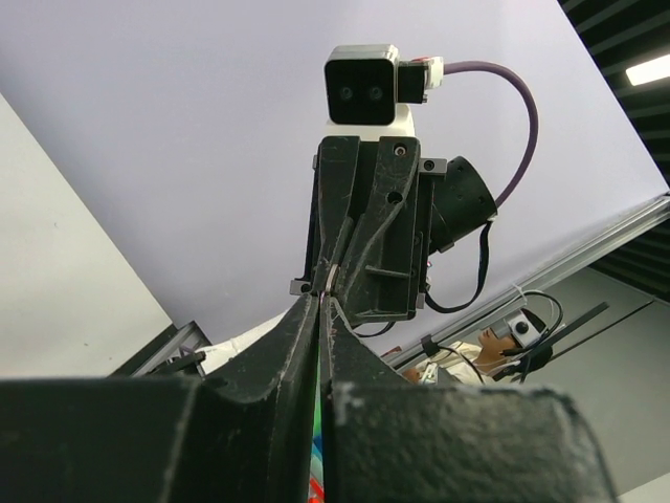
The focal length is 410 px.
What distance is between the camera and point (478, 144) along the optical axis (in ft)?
2.407

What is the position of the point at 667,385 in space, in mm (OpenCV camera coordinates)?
(2248, 864, 2733)

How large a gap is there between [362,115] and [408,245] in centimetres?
8.8

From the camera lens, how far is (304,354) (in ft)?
0.316

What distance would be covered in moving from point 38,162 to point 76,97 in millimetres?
141

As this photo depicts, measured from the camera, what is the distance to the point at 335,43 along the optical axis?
2.342ft

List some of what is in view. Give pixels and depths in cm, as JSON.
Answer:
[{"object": "key", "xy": [331, 281], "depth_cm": 16.6}]

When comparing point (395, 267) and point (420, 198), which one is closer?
point (395, 267)

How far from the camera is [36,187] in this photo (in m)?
0.668

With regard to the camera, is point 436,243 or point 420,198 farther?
point 436,243

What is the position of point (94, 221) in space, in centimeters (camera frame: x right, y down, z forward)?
(-44.0, -6.4, 75.5)

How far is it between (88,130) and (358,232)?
769 mm

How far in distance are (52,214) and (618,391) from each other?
3498 mm

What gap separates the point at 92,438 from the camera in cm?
3.1

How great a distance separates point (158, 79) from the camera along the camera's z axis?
73.4 cm

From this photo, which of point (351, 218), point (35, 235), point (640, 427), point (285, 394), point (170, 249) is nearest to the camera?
point (285, 394)

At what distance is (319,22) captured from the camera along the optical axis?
70.4 centimetres

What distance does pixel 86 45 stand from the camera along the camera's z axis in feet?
2.373
